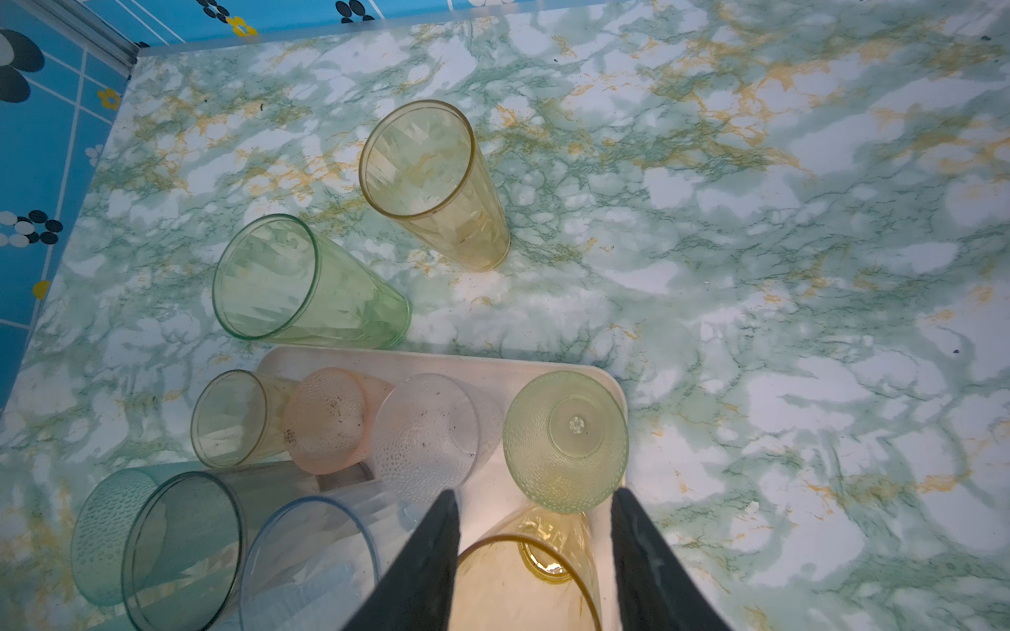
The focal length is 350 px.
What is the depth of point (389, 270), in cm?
38.4
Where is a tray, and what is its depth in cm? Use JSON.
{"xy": [506, 382], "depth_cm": 32.7}
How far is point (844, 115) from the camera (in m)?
0.33
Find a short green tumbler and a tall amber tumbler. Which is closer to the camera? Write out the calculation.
Short green tumbler: pixel (310, 309), depth: about 22.9 cm
Tall amber tumbler: pixel (408, 139), depth: about 25.8 cm
Comparison: 22.9 < 25.8
Closer: short green tumbler
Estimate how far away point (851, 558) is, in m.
0.26
